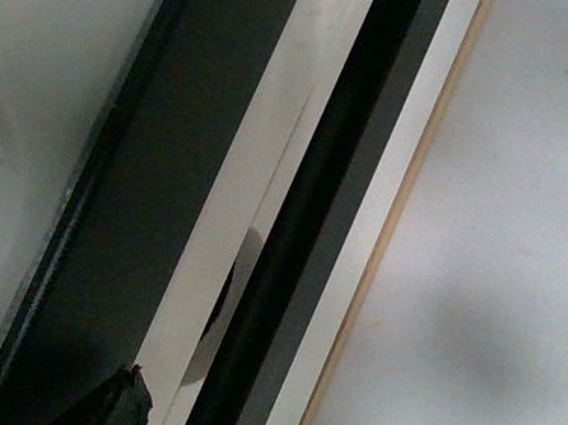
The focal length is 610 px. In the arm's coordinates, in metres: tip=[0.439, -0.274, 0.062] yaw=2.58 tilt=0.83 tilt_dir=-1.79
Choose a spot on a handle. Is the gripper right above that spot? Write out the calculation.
Handle: pixel (296, 241)
Where the gripper would land: (468, 391)
Error right in the image ≈ -0.007 m
Error up in the image ≈ 0.019 m
Image right, in the arm's axes = (cos(yaw), sin(yaw)) = (cos(2.58), sin(2.58)) = (-0.846, 0.533)
Image up, in the arm's axes = (-sin(yaw), cos(yaw)) = (-0.533, -0.846)
Move = error right × image right + error up × image up = -0.007 × (-0.846, 0.533) + 0.019 × (-0.533, -0.846) = (-0.004, -0.020) m
New position = tip + move = (0.439, -0.274) + (-0.004, -0.020) = (0.435, -0.294) m
Distance to move = √((-0.004)² + (-0.020)²) = 0.02040 m
Lined up (within 0.02 m)? 0.02040 ≥ 0.02, so no
